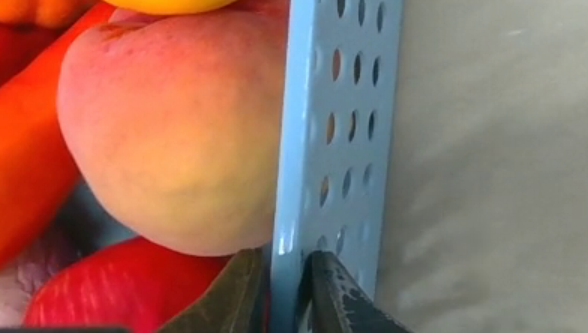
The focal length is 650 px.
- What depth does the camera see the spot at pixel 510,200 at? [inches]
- 7.4 in
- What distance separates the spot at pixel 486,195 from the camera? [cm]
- 19.2 cm
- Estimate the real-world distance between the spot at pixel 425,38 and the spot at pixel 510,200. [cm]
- 5.5 cm
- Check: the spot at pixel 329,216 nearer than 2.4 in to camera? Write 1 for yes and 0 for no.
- 0
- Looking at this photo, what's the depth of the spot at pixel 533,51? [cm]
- 18.4 cm
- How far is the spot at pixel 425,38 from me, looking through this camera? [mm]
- 198 mm
